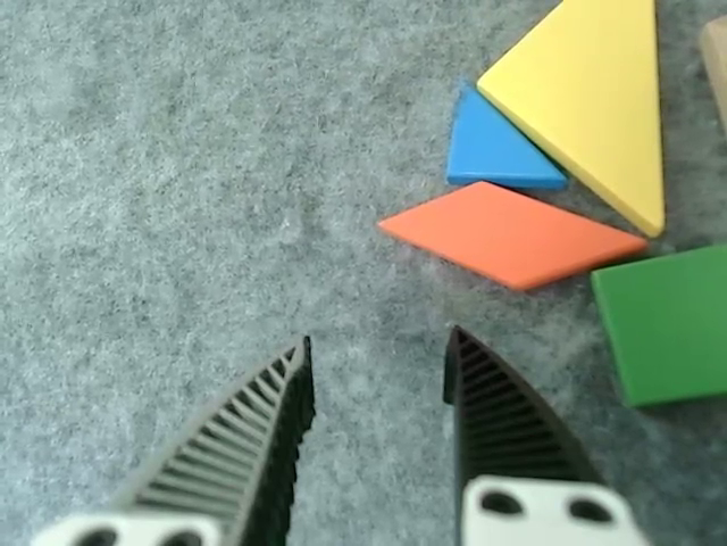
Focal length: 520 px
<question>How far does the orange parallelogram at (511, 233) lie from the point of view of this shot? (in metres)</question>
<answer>The camera is 0.135 metres from the orange parallelogram at (511, 233).</answer>
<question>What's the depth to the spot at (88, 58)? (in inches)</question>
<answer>That's 8.5 inches.</answer>
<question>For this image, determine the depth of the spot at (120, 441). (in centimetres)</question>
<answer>17.7 centimetres, roughly.</answer>
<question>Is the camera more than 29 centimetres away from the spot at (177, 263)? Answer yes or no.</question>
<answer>No.</answer>
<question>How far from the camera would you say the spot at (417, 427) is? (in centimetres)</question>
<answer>The depth is 14.6 centimetres.</answer>
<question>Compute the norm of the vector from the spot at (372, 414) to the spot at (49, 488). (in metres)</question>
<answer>Looks like 0.122 metres.</answer>
